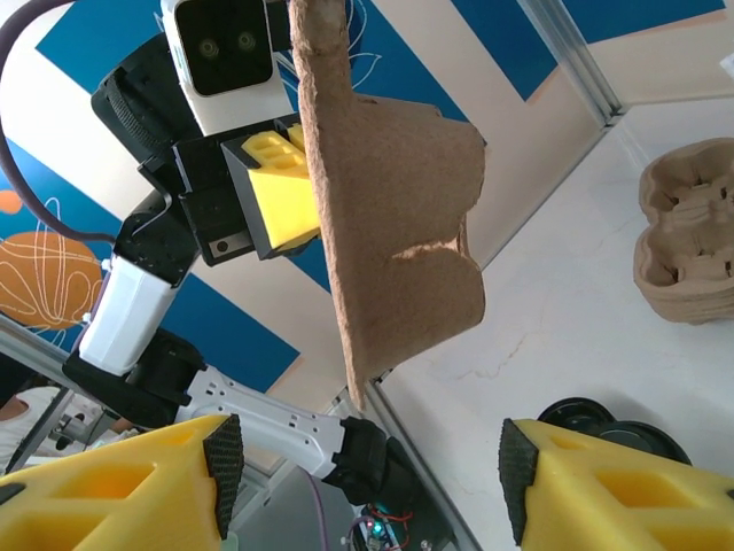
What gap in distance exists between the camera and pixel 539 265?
0.737 meters

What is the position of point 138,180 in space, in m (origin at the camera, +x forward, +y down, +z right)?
(0.700, -0.148, -0.354)

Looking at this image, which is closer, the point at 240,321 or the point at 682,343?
the point at 682,343

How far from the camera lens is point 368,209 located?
0.323 feet

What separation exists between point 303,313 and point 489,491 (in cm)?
44.3

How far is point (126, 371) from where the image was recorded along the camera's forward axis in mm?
472

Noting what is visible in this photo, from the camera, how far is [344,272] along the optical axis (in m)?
0.100

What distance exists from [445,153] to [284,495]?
865mm

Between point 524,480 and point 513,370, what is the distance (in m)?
0.593

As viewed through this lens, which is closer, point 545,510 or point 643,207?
point 545,510

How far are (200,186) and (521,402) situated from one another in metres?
0.511

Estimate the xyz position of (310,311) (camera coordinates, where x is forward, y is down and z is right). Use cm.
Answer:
(84.5, 6.7, -10.2)

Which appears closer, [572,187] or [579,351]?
[579,351]

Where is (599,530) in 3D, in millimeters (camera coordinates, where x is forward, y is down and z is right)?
(56, 32, 30)

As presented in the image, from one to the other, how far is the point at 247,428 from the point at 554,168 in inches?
30.48

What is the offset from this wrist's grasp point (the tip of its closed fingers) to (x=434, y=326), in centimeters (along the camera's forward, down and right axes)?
(3.0, -2.0, 1.8)

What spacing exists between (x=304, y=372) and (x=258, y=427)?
355 mm

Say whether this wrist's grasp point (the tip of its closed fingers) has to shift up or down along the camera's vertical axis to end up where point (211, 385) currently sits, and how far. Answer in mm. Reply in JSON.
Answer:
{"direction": "down", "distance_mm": 94}

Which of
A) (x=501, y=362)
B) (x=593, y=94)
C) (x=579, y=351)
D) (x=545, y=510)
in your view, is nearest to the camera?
(x=545, y=510)

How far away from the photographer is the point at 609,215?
693 millimetres

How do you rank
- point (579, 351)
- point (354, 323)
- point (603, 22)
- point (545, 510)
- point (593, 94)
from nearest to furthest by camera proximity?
point (545, 510) → point (354, 323) → point (579, 351) → point (603, 22) → point (593, 94)

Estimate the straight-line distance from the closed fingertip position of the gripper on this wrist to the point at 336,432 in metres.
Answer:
0.488

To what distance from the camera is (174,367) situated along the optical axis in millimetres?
506

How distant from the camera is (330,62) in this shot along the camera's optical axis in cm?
9.2

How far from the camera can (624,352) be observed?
1.742 ft

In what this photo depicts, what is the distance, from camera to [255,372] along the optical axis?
2.781 ft

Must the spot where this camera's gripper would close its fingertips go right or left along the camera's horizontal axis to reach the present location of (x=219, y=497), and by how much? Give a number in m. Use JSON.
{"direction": "left", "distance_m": 0.028}
